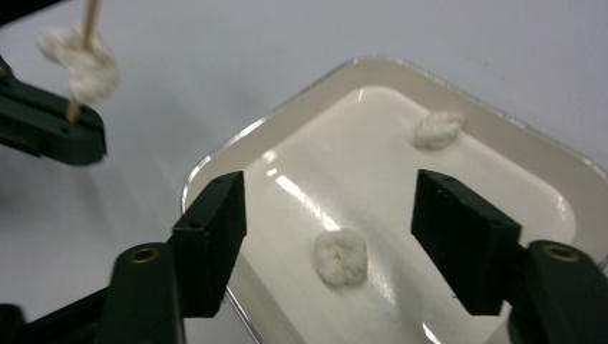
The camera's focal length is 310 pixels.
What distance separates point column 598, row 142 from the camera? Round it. Roughly 15 cm
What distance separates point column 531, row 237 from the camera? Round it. Roughly 13 cm
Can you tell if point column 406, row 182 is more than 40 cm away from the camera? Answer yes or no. No
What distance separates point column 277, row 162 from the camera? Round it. Roughly 18 cm
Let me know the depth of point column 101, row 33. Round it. Roughly 30 cm
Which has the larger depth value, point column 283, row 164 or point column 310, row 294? Point column 283, row 164
